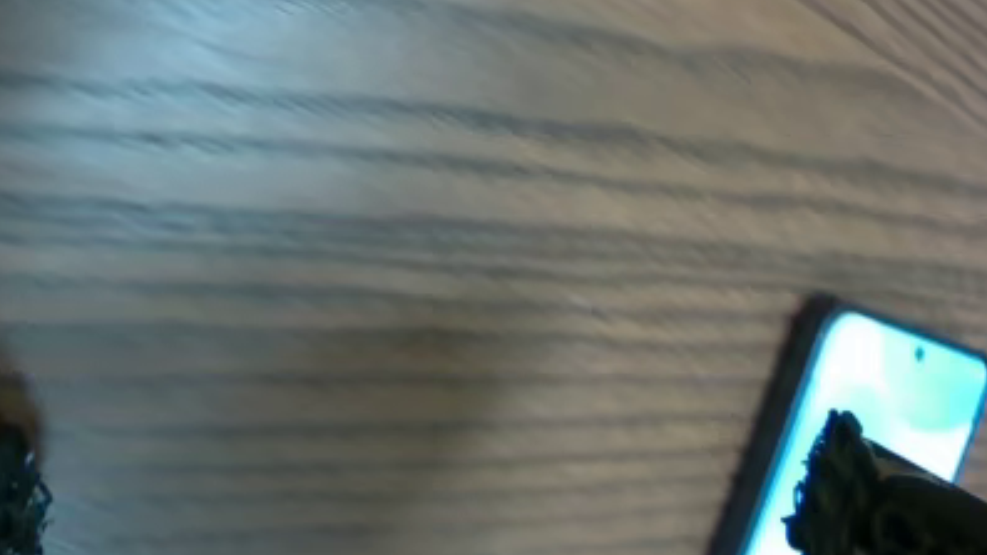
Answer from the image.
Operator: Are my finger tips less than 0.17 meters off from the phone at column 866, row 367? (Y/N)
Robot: Y
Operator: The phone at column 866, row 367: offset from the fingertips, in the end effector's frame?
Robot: 0.093 meters right, 0.038 meters down and 0.067 meters forward
